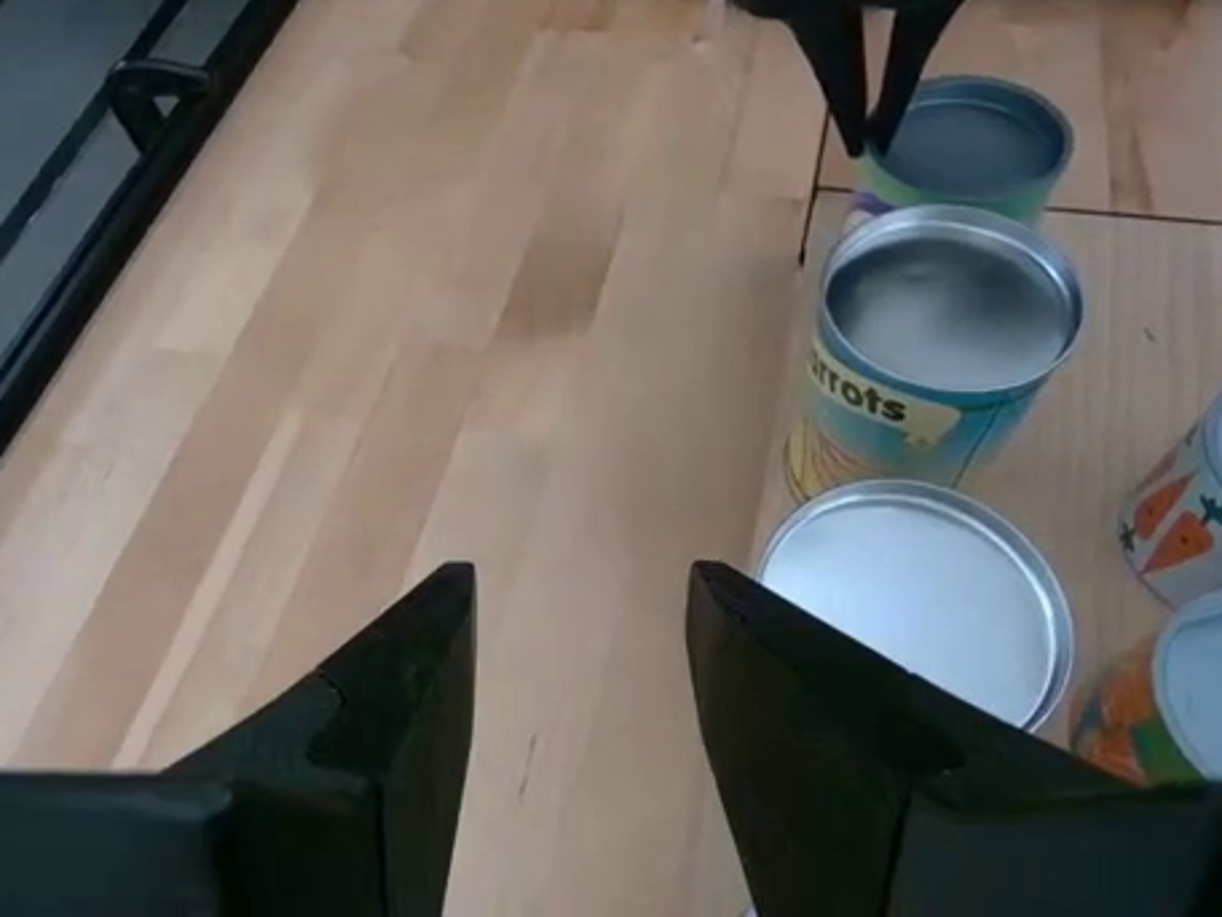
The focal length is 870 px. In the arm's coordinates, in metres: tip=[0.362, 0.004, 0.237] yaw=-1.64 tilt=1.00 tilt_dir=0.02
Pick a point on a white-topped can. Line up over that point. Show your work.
White-topped can: pixel (907, 609)
Spot straight below the gripper: (620, 909)
Gap right in the picture: about 0.072 m
Gap up in the picture: about 0.039 m
Picture right, in the arm's axes = (cos(yaw), sin(yaw)) = (cos(-1.64), sin(-1.64)) = (-0.069, -0.998)
Picture up, in the arm's axes = (-sin(yaw), cos(yaw)) = (0.998, -0.069)
Move = gap right * picture right + gap up * picture up = 0.072 * (-0.069, -0.998) + 0.039 * (0.998, -0.069) = (0.034, -0.075) m
Goal = tip + move = (0.362, 0.004) + (0.034, -0.075) = (0.396, -0.071) m
Length of the move = sqrt(0.034^2 + (-0.075)^2) = 0.082 m
Lined up before the move (within 0.02 m)? 0.082 >= 0.02, so no
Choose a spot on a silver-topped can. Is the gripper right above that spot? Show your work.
Silver-topped can: pixel (947, 304)
Spot straight below the gripper: (620, 909)
Gap right in the picture: about 0.106 m
Gap up in the picture: about 0.129 m
Picture right, in the arm's axes = (cos(yaw), sin(yaw)) = (cos(-1.64), sin(-1.64)) = (-0.069, -0.998)
Picture up, in the arm's axes = (-sin(yaw), cos(yaw)) = (0.998, -0.069)
Move = gap right * picture right + gap up * picture up = 0.106 * (-0.069, -0.998) + 0.129 * (0.998, -0.069) = (0.121, -0.115) m
Goal = tip + move = (0.362, 0.004) + (0.121, -0.115) = (0.483, -0.111) m
Length of the move = sqrt(0.121^2 + (-0.115)^2) = 0.167 m
Lined up (within 0.02 m)? 0.167 >= 0.02, so no
